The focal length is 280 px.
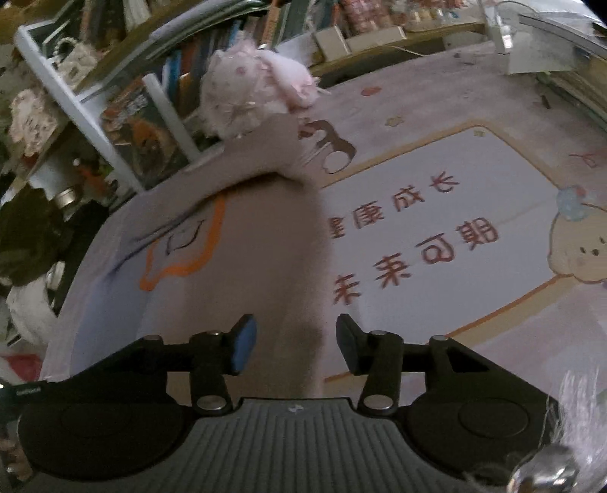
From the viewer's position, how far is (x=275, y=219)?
27.4cm

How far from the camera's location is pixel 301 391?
0.514 ft

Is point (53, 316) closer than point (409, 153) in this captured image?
No

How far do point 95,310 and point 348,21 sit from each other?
28.70 inches

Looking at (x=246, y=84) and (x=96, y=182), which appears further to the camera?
(x=96, y=182)

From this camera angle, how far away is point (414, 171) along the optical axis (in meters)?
0.242

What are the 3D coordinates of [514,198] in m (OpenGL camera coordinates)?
(0.175, 0.043, -0.172)

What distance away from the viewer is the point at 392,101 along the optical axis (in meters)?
0.349

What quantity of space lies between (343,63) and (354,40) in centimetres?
6.1

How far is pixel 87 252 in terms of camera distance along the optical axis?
1.987ft

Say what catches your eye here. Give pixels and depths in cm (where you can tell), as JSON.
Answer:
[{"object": "pink plush toy", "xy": [254, 91], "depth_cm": 43.0}, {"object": "printed bear", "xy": [581, 250]}]

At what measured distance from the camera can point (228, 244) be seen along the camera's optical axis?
0.946ft

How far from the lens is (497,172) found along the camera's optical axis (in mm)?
193

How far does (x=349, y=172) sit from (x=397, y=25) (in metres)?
0.452

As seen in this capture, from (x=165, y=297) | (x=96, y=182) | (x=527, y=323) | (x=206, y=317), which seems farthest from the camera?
(x=96, y=182)

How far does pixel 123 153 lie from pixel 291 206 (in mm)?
523

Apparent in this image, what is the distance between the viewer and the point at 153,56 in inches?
17.88

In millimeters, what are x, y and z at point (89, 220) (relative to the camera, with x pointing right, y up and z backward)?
(-583, 93, -655)
